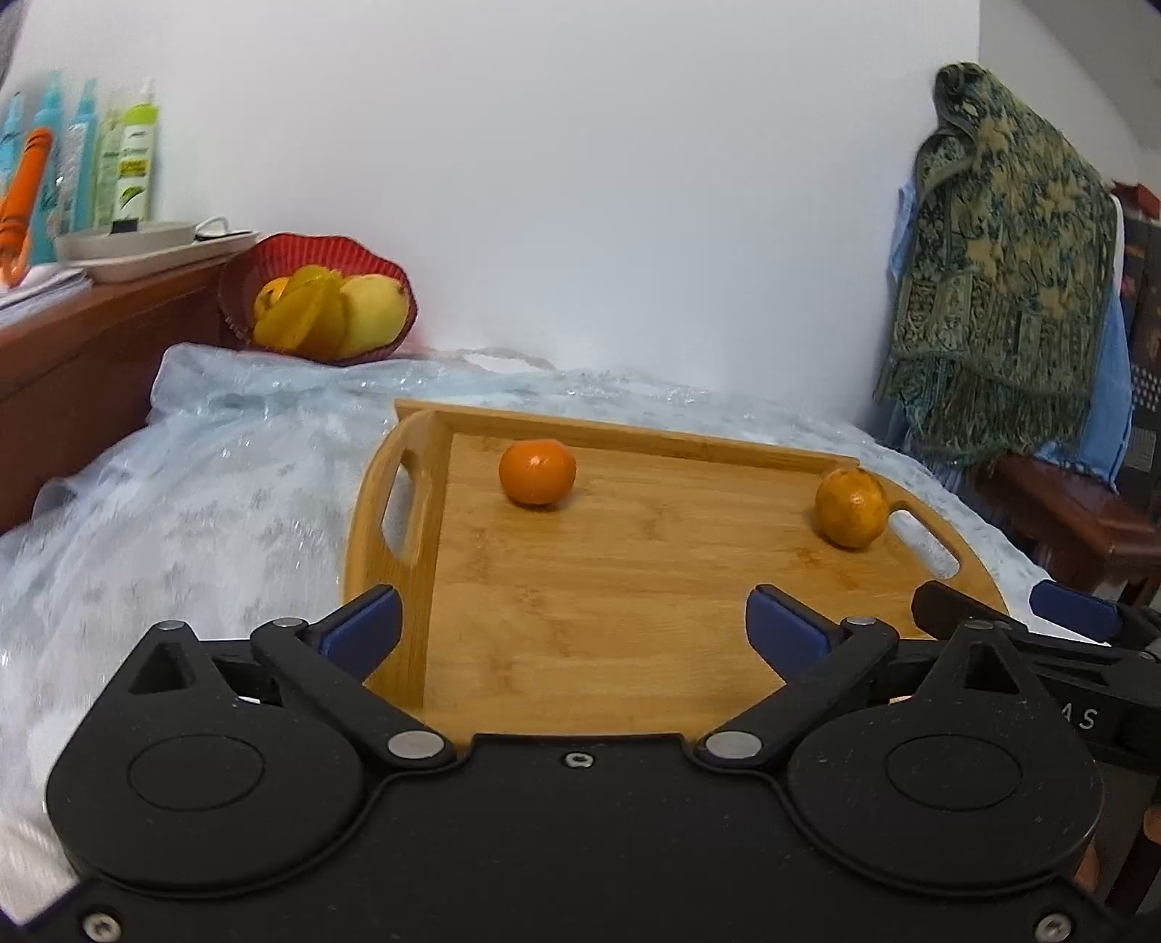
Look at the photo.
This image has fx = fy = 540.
(1) What's the grasp width for the small orange located at (538, 469)? Round it.
Solution: About 0.04 meters.
(2) whats closer to the camera the small orange located at (538, 469) or the wooden tray located at (594, 614)
Solution: The wooden tray is closer to the camera.
